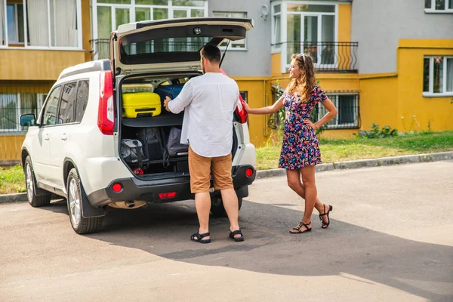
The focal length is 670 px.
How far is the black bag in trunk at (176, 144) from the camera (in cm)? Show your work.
Edge pixels: (174, 126), (174, 156)
True span ~ 33.3 cm
Apparent span = 156 - 126 = 30 px
Distance from the camera = focal length * true span / apparent span = 670 * 33.3 / 30 = 743.7 cm
